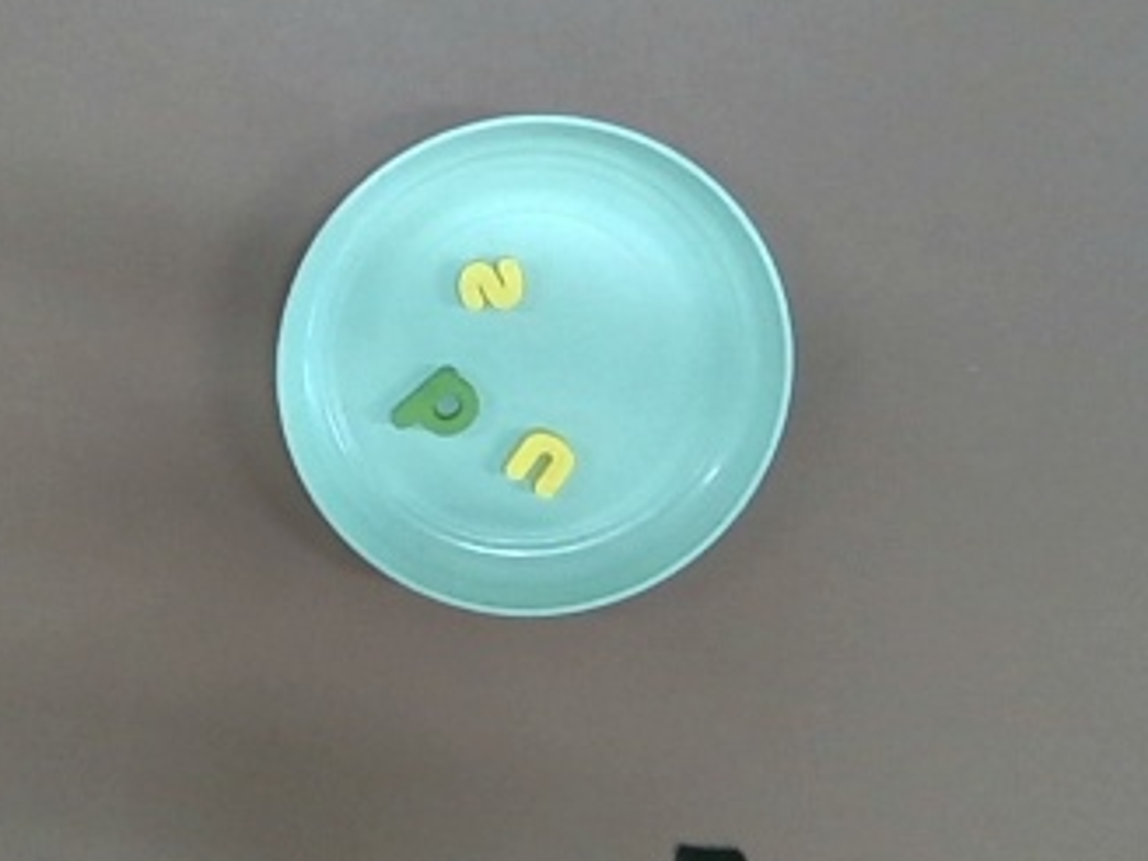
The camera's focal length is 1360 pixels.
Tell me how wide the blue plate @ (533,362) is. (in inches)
About 8 in

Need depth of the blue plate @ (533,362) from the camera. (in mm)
About 539 mm

